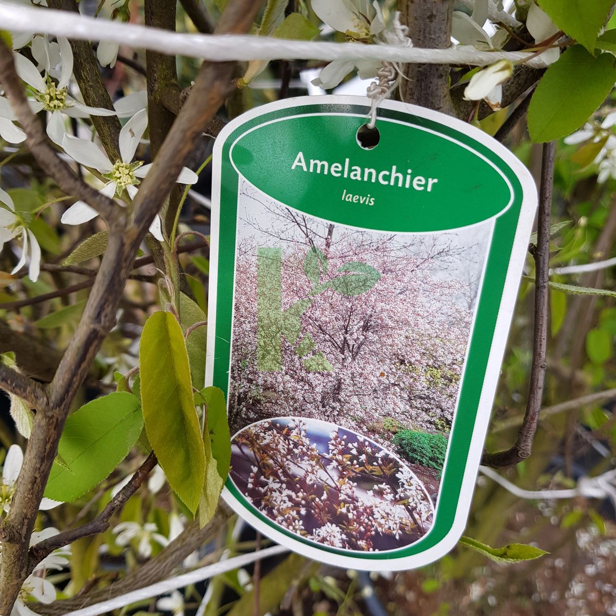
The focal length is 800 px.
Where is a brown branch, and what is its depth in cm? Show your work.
Location: (538, 326)
Edge pixels: (518, 461), (553, 143)
Apparent size = √((553 − 518)² + (461 − 143)²) = 320 px
Real size ≈ 9.3 cm
Distance from the camera = focal length × real size ÷ apparent size = 800 × 9.3 ÷ 320 = 23.3 cm
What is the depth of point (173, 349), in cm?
20.3
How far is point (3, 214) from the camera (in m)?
0.226
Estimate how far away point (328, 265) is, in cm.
21.6
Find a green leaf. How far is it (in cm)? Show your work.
Location: (170, 406)
Edge pixels: (156, 312), (193, 512)
Apparent size = √((193 − 156)² + (512 − 312)²) = 203 px
Real size ≈ 5.2 cm
Distance from the camera = focal length × real size ÷ apparent size = 800 × 5.2 ÷ 203 = 20.5 cm
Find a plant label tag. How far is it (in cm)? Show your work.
Location: (361, 321)
Edge pixels: (354, 565), (365, 99)
Apparent size = √((365 − 354)² + (565 − 99)²) = 466 px
Real size ≈ 12.7 cm
Distance from the camera = focal length × real size ÷ apparent size = 800 × 12.7 ÷ 466 = 21.8 cm
